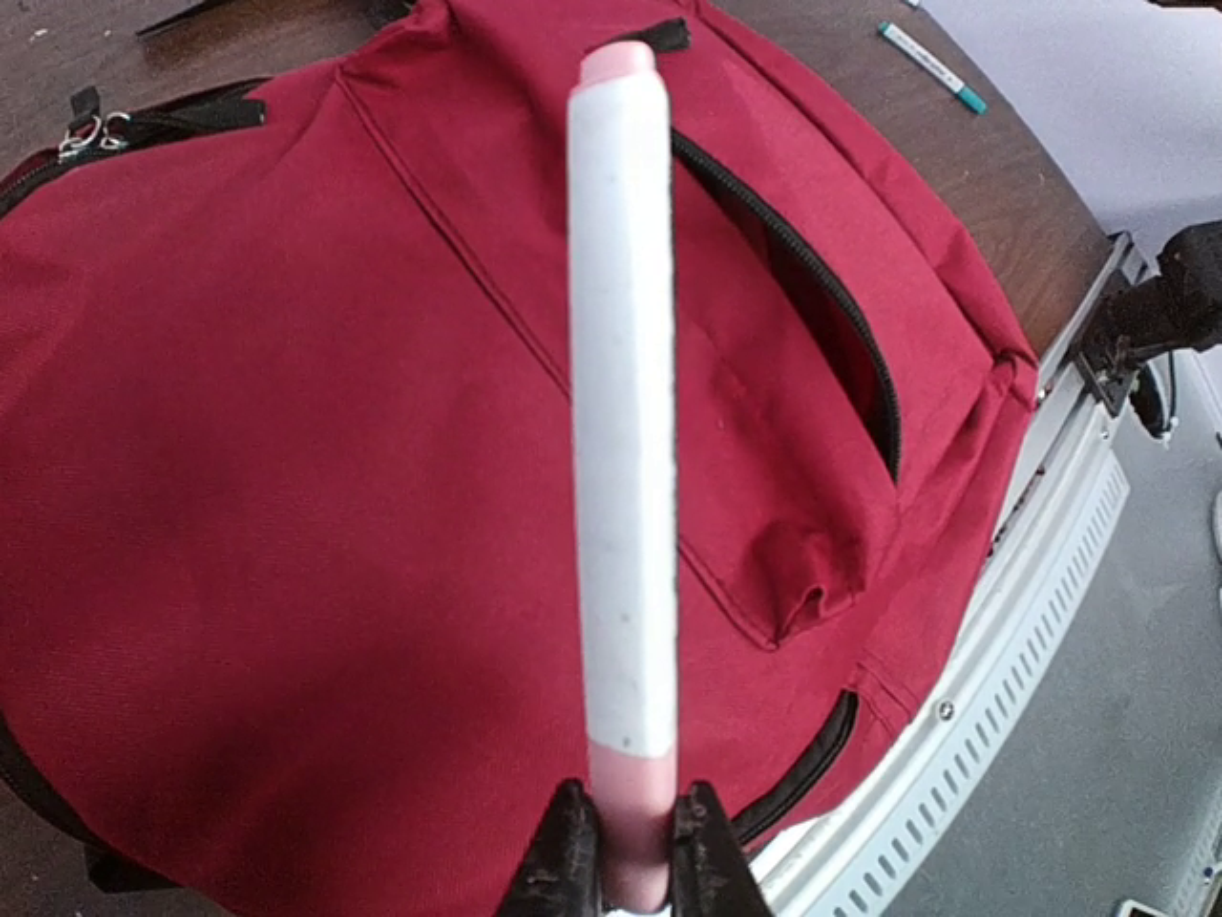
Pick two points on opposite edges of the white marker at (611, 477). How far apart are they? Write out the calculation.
Actual size ≈ 1.2 cm
Endpoints: (575, 478), (675, 477)
Apparent size = √((675 - 575)² + (478 - 477)²) = 100 px
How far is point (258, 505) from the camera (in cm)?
13.5
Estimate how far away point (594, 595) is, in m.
0.076
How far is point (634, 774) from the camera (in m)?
0.079
